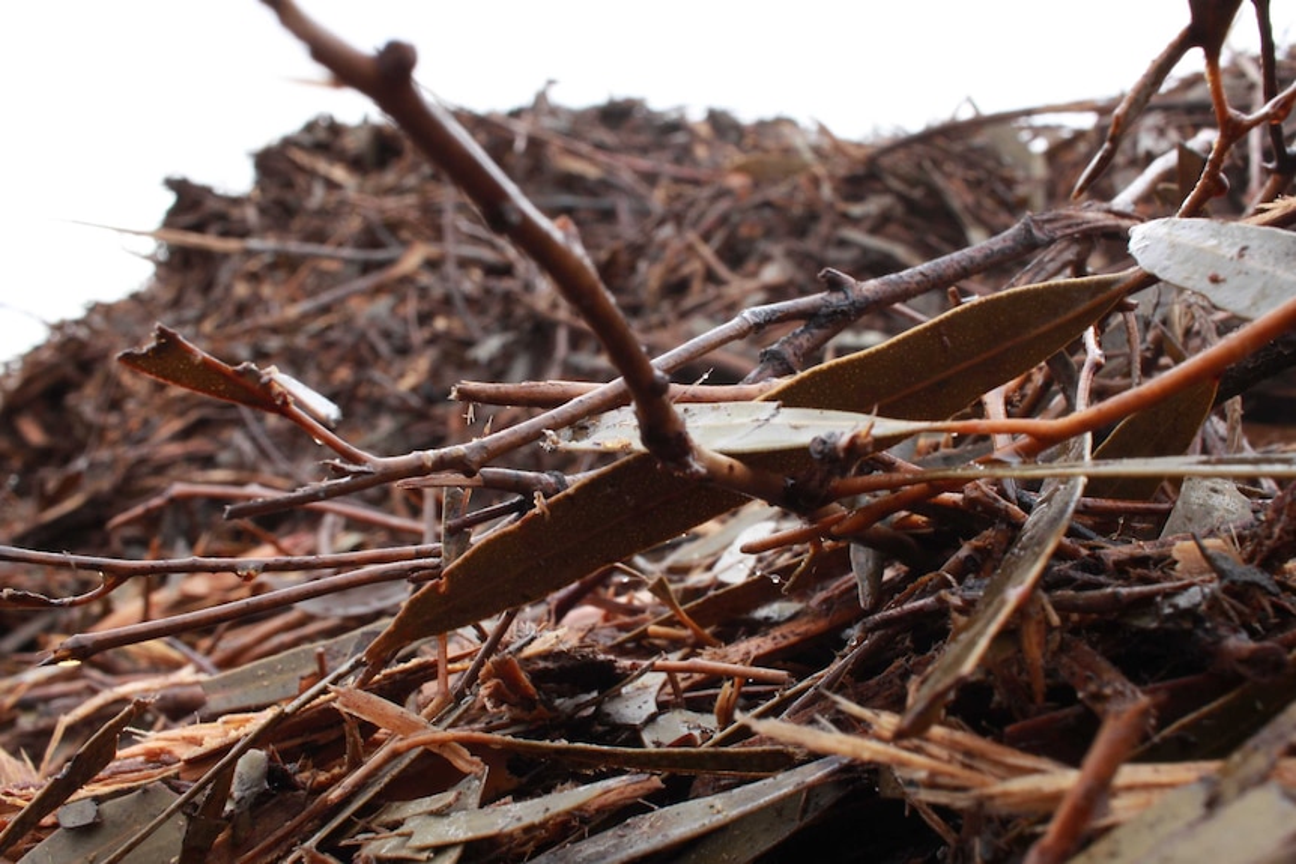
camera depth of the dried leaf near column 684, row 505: 0.149 meters
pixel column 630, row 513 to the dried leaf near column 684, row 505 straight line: 0.008 meters
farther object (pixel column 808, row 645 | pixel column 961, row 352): pixel column 808, row 645
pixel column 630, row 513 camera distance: 0.148 meters
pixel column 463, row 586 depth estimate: 0.152 meters
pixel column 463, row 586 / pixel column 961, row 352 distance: 0.082 meters
